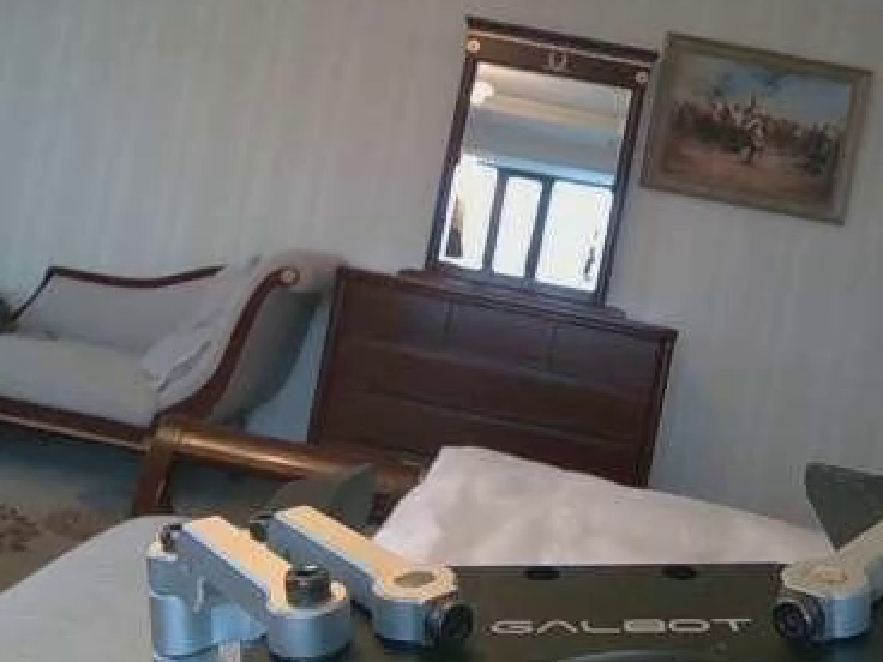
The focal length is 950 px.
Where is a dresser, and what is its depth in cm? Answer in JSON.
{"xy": [437, 363], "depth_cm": 315.5}
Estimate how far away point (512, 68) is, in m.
3.601
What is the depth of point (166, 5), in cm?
363.5
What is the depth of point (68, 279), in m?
3.524
